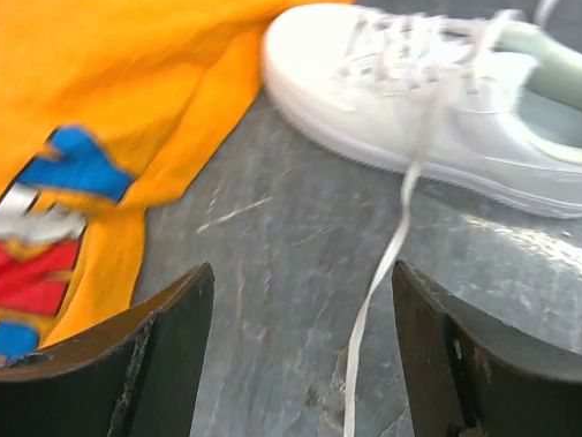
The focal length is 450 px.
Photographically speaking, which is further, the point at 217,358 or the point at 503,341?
the point at 217,358

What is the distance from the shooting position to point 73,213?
1.045 ft

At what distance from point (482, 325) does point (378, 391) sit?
0.252 m

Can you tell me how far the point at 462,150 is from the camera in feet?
0.909

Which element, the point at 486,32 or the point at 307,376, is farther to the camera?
the point at 307,376

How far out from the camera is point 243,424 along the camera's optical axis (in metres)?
0.340

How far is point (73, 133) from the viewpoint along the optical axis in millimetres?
293

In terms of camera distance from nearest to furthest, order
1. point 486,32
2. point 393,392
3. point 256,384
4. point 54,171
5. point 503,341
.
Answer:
point 503,341
point 486,32
point 54,171
point 393,392
point 256,384

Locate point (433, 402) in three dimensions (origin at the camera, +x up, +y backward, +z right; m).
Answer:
(-0.043, -0.103, 0.033)

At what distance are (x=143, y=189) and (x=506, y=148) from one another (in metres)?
0.256

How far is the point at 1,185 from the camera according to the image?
0.911 feet

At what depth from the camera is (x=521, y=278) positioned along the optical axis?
318mm

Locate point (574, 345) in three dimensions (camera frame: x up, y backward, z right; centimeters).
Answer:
(-8.8, -30.3, 19.6)

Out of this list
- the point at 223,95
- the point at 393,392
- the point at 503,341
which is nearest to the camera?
the point at 503,341

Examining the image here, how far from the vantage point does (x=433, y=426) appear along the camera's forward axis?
0.103 metres

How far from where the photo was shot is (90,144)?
11.82 inches

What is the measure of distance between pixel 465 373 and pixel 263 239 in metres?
0.287

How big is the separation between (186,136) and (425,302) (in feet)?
0.942

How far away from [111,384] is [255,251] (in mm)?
291

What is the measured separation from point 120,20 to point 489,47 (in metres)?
0.233

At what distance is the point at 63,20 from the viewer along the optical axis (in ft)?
0.953

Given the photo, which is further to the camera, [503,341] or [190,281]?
[190,281]

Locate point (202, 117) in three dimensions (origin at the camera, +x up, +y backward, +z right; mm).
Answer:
(81, -362, -70)
